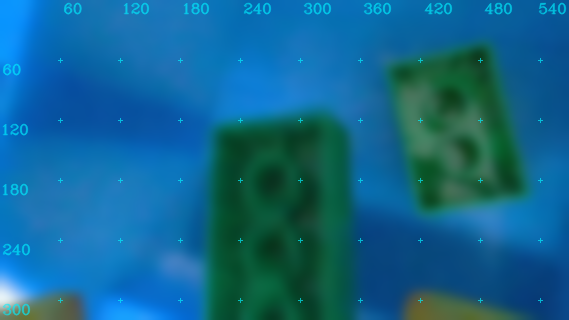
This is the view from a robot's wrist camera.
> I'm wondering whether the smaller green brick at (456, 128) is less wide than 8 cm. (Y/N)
Y.
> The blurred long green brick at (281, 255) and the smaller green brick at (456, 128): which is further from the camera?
The smaller green brick.
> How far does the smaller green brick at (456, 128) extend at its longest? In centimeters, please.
5 cm.
